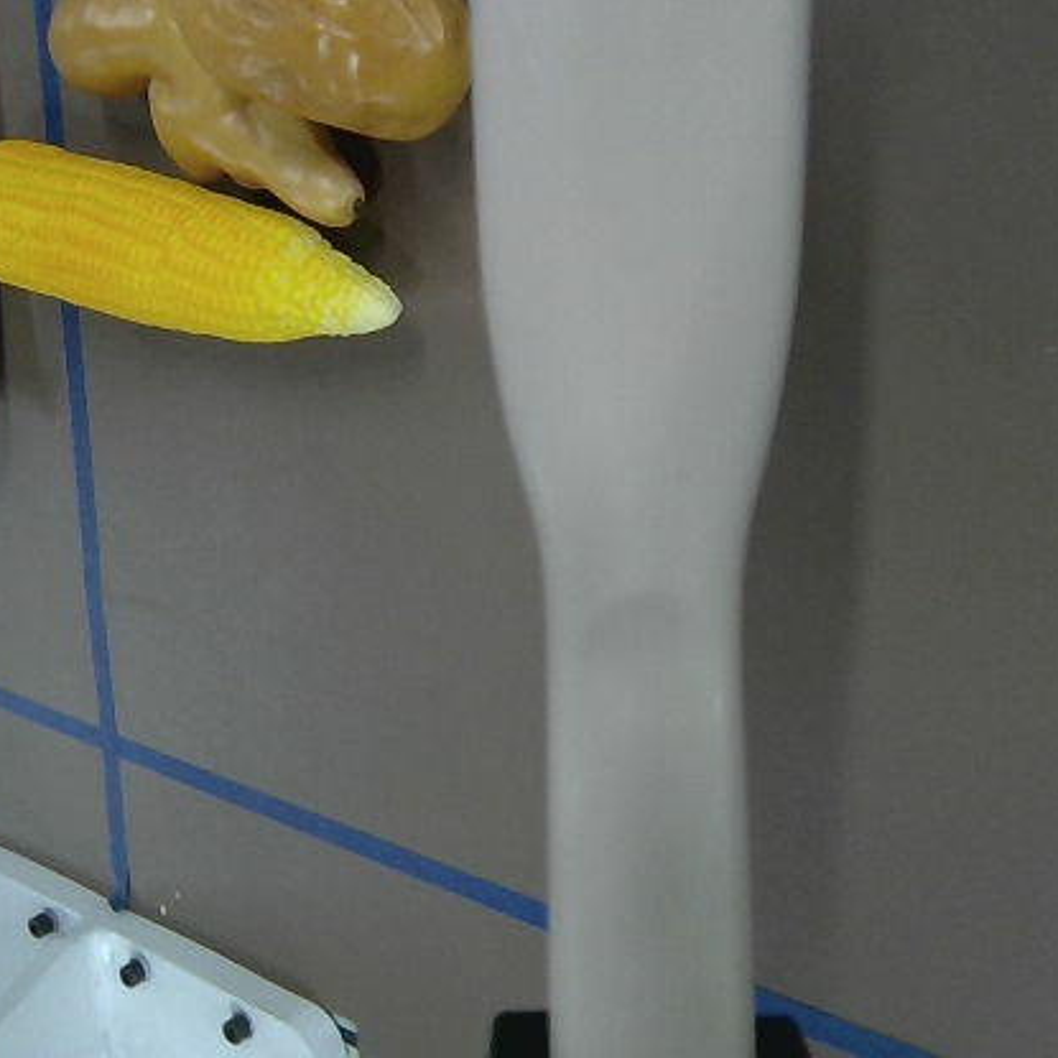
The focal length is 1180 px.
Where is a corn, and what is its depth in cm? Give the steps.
Position in the image: (131, 243)
Edges: (138, 322), (177, 182)
Apparent size = sqrt((177 - 138)^2 + (322 - 182)^2) = 145 px
Physical size: about 4.6 cm
Depth = focal length * physical size / apparent size = 1180 * 4.6 / 145 = 37.4 cm
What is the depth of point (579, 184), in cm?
12.8
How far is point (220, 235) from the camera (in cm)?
35.3
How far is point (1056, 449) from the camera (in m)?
0.272
